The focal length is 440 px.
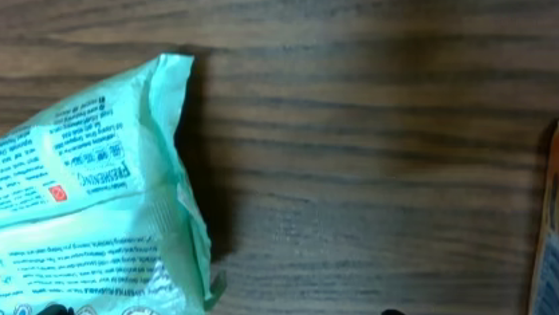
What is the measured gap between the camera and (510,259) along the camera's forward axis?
13.0cm

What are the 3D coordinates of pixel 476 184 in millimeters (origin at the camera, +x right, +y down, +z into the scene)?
(52, 7, 123)

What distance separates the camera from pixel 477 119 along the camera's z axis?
117mm

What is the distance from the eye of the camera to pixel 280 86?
0.12 meters

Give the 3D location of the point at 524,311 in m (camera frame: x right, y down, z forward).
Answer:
(0.071, 0.045, 0.135)

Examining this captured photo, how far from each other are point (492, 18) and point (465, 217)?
0.173ft

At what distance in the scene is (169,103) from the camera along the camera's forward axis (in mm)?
109

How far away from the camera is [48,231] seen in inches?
4.80

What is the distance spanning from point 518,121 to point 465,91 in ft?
0.05

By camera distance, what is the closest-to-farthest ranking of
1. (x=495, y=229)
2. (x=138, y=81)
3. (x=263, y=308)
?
(x=138, y=81) < (x=495, y=229) < (x=263, y=308)

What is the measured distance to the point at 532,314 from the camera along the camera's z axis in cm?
13.0

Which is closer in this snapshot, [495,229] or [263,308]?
[495,229]

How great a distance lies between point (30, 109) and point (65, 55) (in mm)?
24

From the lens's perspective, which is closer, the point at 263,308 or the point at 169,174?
the point at 169,174

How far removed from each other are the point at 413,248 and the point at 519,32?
0.06 metres

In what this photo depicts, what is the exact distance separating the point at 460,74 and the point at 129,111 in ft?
0.27

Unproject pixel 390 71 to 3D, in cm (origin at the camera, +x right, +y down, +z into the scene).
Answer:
(2.8, -2.2, 11.6)

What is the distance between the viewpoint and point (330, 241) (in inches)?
5.37

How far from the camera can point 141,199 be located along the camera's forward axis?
10.8 cm

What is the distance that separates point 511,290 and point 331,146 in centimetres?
6.7

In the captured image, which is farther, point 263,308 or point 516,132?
point 263,308

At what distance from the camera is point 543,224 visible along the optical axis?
0.400 ft

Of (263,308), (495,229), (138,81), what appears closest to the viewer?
(138,81)
